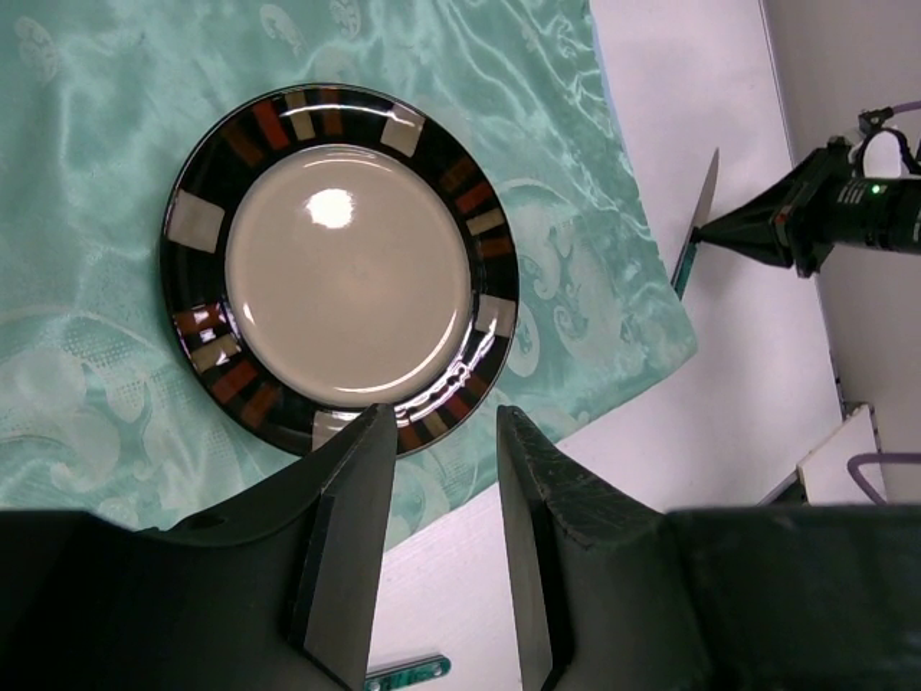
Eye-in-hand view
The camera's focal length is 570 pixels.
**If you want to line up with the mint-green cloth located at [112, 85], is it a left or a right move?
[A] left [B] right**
[A]

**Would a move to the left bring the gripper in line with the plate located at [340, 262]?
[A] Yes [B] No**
[A]

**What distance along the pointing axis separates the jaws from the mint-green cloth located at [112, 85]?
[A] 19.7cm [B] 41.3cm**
[A]

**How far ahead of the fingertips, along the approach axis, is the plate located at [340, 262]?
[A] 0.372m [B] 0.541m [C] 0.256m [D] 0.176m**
[D]

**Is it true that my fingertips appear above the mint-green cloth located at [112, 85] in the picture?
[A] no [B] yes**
[A]

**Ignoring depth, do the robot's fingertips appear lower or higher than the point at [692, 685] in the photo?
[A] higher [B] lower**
[A]

